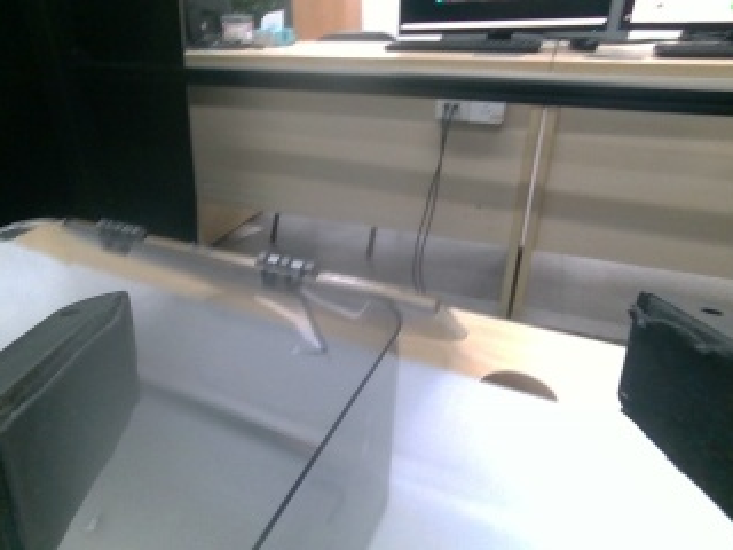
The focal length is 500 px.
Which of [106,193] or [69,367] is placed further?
[106,193]

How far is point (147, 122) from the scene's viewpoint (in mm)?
1250

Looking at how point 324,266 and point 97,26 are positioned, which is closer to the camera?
point 97,26

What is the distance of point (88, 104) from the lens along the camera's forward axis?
128.9 centimetres

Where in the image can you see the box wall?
(351, 402)

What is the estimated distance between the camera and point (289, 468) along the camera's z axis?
24.4 cm

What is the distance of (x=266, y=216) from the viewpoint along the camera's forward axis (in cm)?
223.7

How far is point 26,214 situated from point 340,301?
4.854 ft

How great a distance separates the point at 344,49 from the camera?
148.3 centimetres

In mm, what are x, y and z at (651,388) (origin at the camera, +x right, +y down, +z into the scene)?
(47, 19, 85)

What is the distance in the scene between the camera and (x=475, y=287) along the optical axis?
1726 millimetres

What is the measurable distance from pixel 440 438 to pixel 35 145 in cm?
149.4

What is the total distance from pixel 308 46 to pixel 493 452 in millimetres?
1559

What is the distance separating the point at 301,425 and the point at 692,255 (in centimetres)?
133.8

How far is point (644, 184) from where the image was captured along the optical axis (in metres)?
1.257

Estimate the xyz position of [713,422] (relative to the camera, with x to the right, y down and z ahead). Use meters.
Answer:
(0.050, 0.021, 0.075)

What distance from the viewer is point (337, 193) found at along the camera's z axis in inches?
61.00
